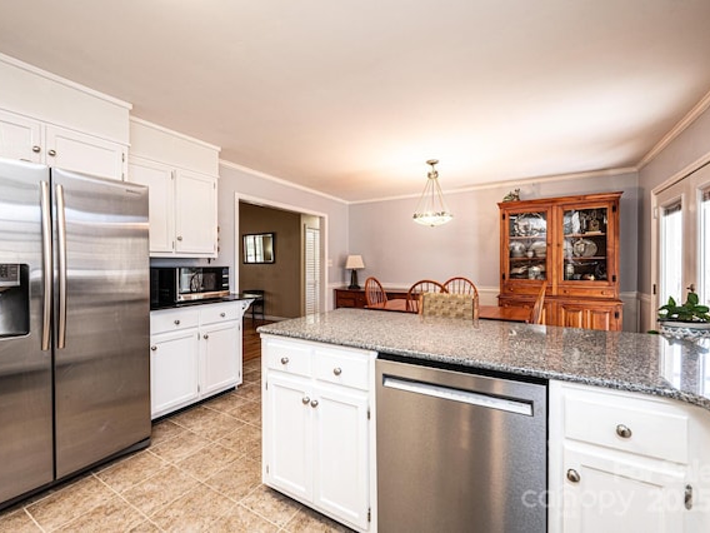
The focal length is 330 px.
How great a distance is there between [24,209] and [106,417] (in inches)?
50.0

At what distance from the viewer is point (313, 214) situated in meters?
5.27

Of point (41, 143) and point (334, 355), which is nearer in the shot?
point (334, 355)

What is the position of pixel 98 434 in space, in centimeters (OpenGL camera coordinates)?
(-155, -101, -195)

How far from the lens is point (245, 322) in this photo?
677 centimetres

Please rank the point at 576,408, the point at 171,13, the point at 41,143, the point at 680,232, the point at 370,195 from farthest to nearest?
the point at 370,195, the point at 680,232, the point at 41,143, the point at 171,13, the point at 576,408

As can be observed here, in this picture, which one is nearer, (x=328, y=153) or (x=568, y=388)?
(x=568, y=388)

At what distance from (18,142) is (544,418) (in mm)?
2989

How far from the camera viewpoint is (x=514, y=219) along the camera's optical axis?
448 cm

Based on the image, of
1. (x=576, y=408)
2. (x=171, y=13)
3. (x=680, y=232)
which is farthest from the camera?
(x=680, y=232)

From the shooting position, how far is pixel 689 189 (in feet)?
9.09

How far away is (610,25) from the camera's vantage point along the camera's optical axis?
1.70m

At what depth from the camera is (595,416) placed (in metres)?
1.10

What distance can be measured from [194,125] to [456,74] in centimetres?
211

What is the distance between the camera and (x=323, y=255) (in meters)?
5.64

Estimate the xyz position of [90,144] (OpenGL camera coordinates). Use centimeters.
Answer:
(-180, 83, -220)

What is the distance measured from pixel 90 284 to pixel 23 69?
1330 millimetres

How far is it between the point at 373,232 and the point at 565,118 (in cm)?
356

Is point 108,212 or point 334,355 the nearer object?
point 334,355

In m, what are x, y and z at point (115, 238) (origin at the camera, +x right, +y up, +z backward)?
(-1.48, 0.17, -2.01)

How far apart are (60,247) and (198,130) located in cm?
159

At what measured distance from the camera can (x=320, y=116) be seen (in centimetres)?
265

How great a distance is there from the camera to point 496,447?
1.23 m
